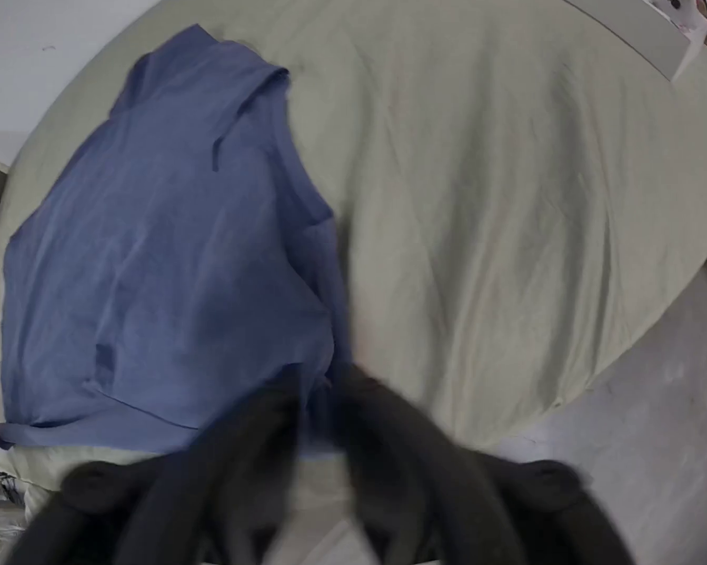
How far is the spot at pixel (521, 281) from where the picture was taken?
Answer:
roughly 15.7 centimetres
How far into the scene is the spot at pixel (564, 237), counting from the camera?
Answer:
roughly 15.5 centimetres
Find the distance between the spot at pixel (131, 143) and the camera.
Answer:
roughly 25.9 centimetres
Check: the spot at pixel (262, 370) nearer than 10 centimetres to camera? Return a boolean.
Answer:
false
Is the spot at pixel (324, 349) more distant from the camera than 40 centimetres? Return a boolean.
Answer:
false
What's the depth to the spot at pixel (528, 130)?
Answer:
roughly 17.3 centimetres
